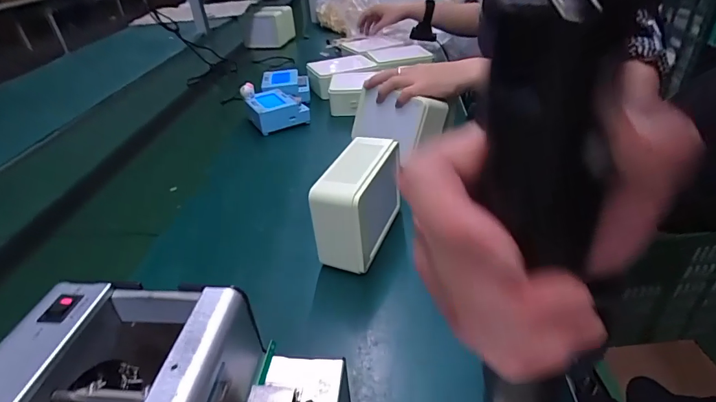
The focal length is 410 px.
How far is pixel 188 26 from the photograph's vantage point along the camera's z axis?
1725mm

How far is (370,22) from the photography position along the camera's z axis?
107.2 centimetres

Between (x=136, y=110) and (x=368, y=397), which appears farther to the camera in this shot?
(x=136, y=110)

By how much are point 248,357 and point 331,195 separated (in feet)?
0.58

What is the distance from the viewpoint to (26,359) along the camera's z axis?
21.0 centimetres

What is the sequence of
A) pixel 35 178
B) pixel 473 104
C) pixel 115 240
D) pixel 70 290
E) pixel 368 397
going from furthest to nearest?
pixel 35 178
pixel 473 104
pixel 115 240
pixel 368 397
pixel 70 290

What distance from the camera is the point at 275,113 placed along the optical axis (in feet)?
2.42

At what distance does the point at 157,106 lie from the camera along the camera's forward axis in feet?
3.62

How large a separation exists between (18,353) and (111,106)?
3.298 ft

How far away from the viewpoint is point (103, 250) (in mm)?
533

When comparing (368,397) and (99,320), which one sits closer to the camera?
(99,320)

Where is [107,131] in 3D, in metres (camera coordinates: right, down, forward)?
(-0.663, -0.184, 1.073)

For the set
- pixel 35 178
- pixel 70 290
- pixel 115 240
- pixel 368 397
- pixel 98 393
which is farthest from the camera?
pixel 35 178

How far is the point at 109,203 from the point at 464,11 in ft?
3.09

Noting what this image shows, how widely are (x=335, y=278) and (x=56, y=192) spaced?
0.97 m

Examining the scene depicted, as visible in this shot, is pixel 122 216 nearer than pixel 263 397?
No

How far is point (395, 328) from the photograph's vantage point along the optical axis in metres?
0.39

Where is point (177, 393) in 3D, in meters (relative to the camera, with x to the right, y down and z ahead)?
(-0.084, 0.090, 0.188)

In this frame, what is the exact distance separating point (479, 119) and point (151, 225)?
504 mm

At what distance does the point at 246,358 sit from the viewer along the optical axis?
269 mm

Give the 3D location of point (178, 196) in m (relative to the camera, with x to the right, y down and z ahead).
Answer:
(-0.280, -0.007, 0.631)

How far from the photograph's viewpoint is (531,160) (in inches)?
26.06

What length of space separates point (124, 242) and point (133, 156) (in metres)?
0.24
